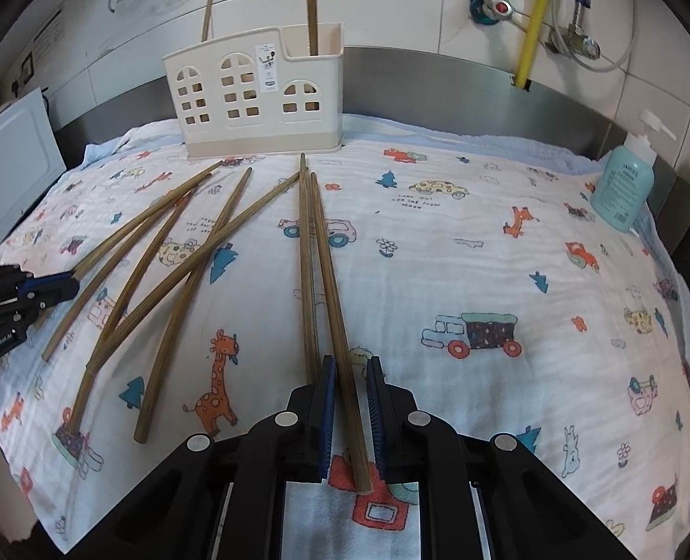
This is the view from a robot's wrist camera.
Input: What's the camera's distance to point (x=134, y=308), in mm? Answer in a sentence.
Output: In this image, the depth of point (x=134, y=308) is roughly 147mm.
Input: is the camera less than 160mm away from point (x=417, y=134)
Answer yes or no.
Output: No
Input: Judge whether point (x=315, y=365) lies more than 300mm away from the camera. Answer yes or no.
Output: No
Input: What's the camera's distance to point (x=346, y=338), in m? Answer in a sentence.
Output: Point (x=346, y=338) sits 0.138m from the camera.
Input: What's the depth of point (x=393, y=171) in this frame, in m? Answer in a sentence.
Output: Along the camera's viewing axis, point (x=393, y=171) is 0.250m out.
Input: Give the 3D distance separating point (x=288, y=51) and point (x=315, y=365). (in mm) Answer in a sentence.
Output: Taking depth into account, point (x=288, y=51) and point (x=315, y=365) are 262mm apart.
